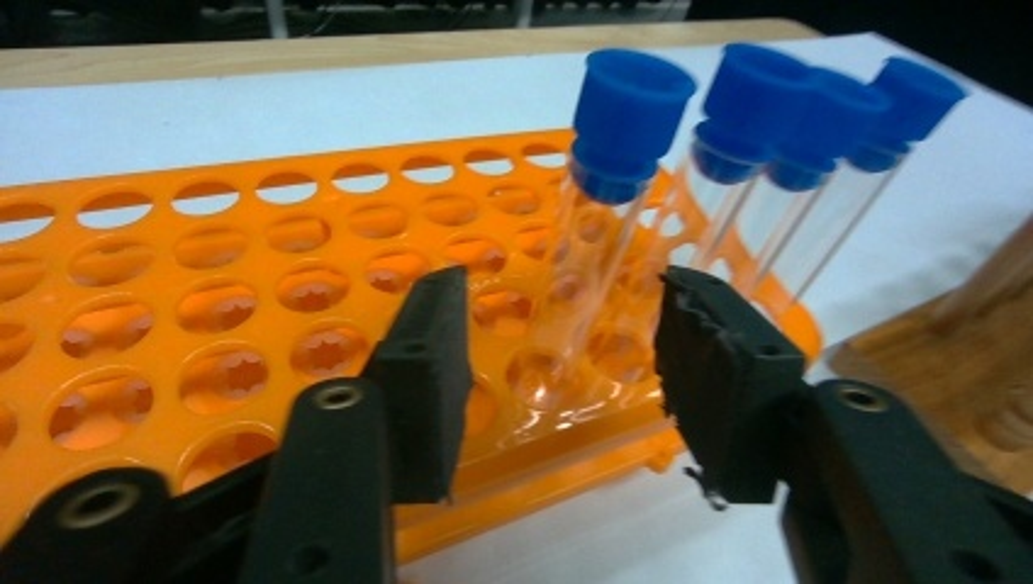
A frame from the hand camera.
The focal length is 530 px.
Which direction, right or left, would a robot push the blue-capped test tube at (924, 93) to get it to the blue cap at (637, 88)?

left

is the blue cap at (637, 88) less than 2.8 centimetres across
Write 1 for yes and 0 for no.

1

